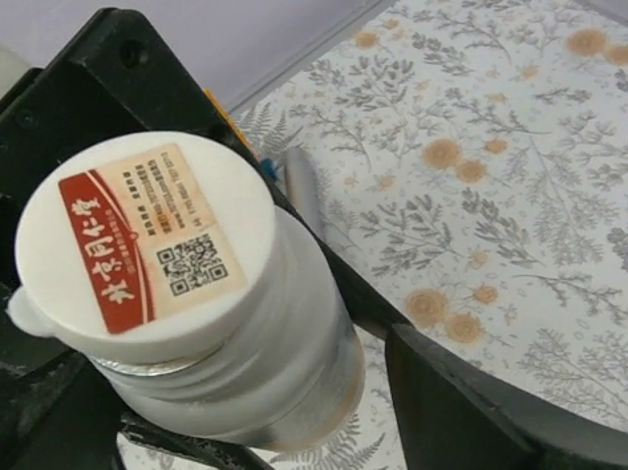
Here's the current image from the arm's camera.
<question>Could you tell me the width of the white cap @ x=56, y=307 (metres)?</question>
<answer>0.038 metres.</answer>
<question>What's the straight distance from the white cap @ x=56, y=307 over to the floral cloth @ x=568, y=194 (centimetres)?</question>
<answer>57.6 centimetres.</answer>
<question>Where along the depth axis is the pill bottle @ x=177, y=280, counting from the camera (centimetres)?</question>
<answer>8.1 centimetres.</answer>
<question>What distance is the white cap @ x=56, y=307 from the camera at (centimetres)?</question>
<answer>7.9 centimetres.</answer>
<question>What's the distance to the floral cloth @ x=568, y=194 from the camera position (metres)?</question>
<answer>0.548 metres.</answer>
